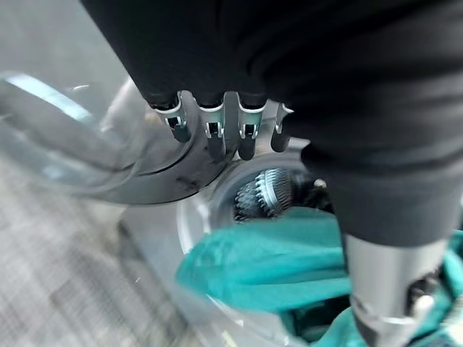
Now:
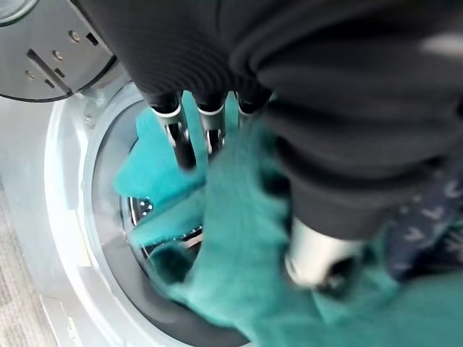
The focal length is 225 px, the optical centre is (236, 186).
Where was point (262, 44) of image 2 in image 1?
on the gripper
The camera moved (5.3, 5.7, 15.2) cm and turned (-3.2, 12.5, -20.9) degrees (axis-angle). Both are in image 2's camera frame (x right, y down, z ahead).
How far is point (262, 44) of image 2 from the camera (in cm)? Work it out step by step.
Match in image 1: it moves with the camera, so can't triangulate
Depth by eye ≈ 5.2 cm
